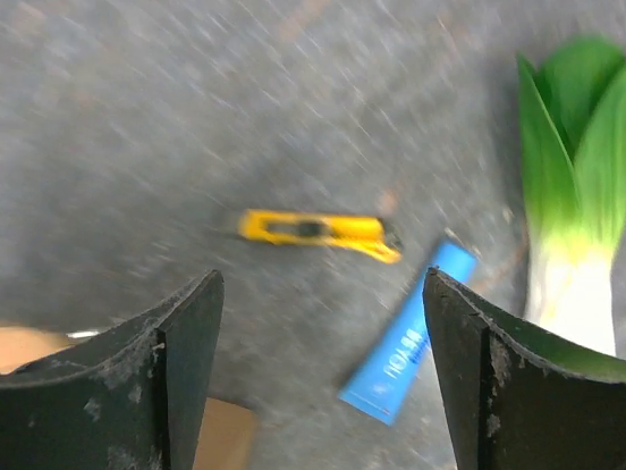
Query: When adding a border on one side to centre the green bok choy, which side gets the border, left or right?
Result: right
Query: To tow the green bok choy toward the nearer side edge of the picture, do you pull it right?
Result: yes
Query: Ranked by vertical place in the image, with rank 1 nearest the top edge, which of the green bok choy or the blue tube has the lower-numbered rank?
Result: the green bok choy
